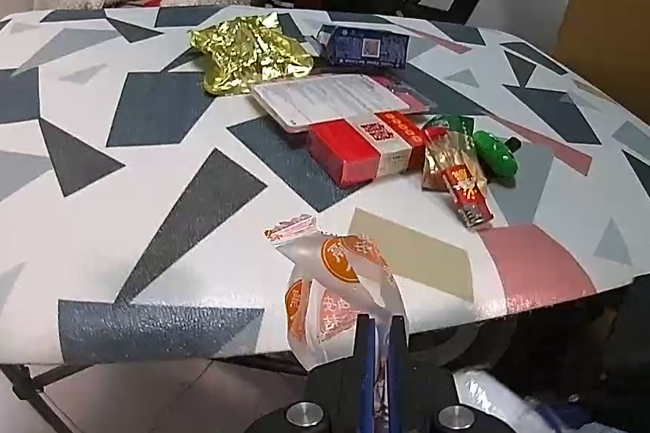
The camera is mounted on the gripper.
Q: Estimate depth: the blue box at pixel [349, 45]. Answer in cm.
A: The depth is 45.1 centimetres.
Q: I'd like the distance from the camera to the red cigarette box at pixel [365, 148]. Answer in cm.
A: Somewhere near 33.4 centimetres.
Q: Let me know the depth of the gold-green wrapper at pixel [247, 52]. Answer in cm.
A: It's roughly 43.7 centimetres from the lens.
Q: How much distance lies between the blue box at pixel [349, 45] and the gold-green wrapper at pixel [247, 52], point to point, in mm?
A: Estimated: 107 millimetres.
